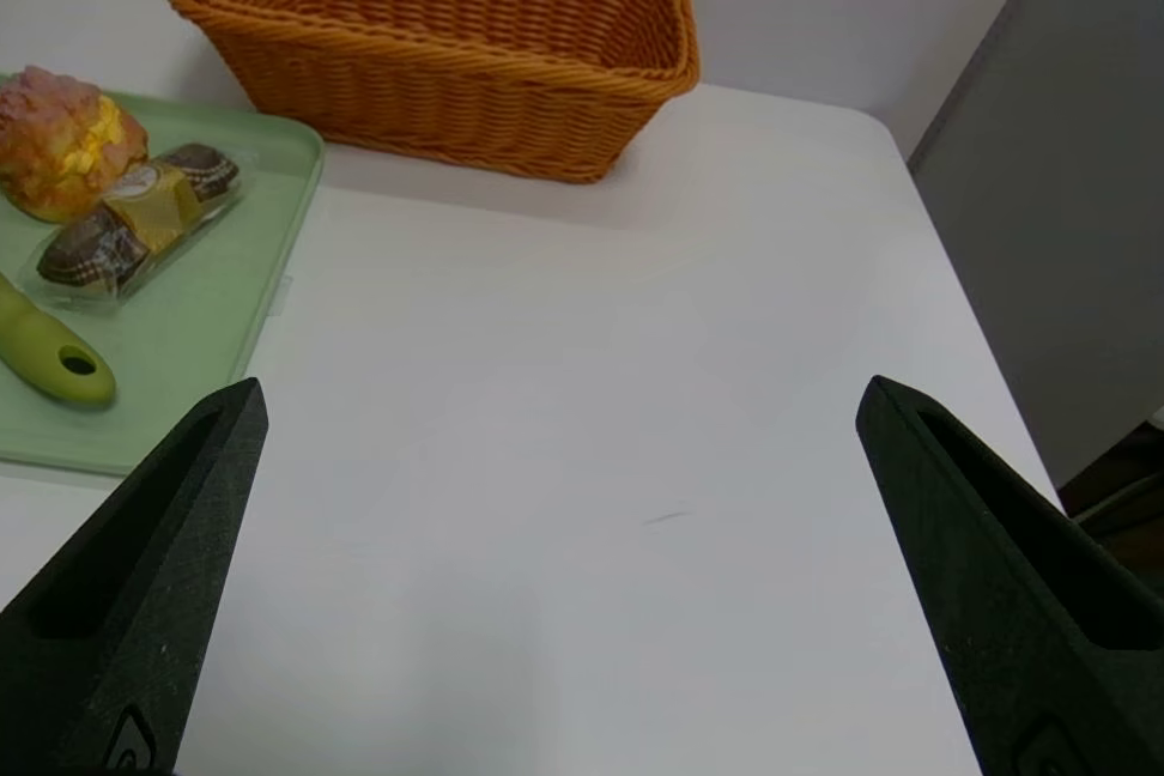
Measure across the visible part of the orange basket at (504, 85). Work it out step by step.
Real span ~ 25.3 cm
Opposite edges: (247, 91), (685, 91)
Apparent span = 685 - 247 = 438 px
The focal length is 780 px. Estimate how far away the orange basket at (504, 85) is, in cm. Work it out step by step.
Depth = focal length * real span / apparent span = 780 * 25.3 / 438 = 45.1 cm
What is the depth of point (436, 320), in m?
0.400
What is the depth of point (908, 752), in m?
0.289
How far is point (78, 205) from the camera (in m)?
0.398
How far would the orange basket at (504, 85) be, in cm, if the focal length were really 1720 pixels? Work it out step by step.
Depth = focal length * real span / apparent span = 1720 * 25.3 / 438 = 99.4 cm
